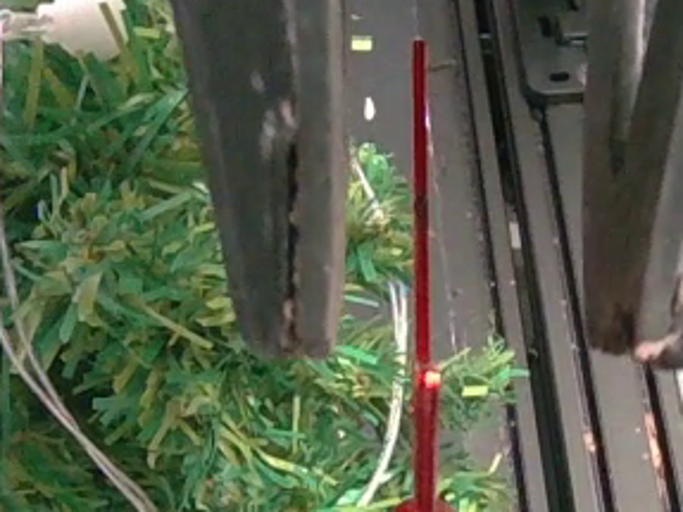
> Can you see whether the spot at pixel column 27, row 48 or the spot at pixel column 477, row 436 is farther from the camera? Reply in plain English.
Out of the spot at pixel column 27, row 48 and the spot at pixel column 477, row 436, the one further from the camera is the spot at pixel column 477, row 436.
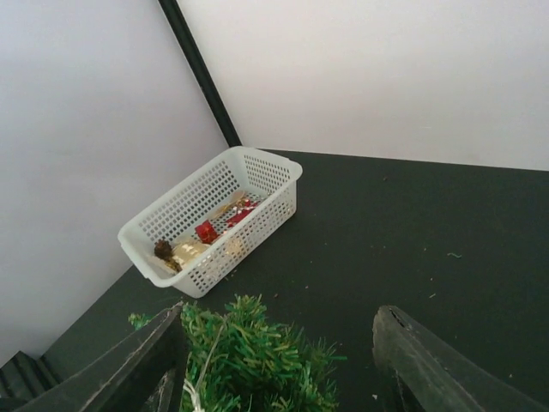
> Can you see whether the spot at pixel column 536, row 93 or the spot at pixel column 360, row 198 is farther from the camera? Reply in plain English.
Out of the spot at pixel column 536, row 93 and the spot at pixel column 360, row 198, the one further from the camera is the spot at pixel column 360, row 198.
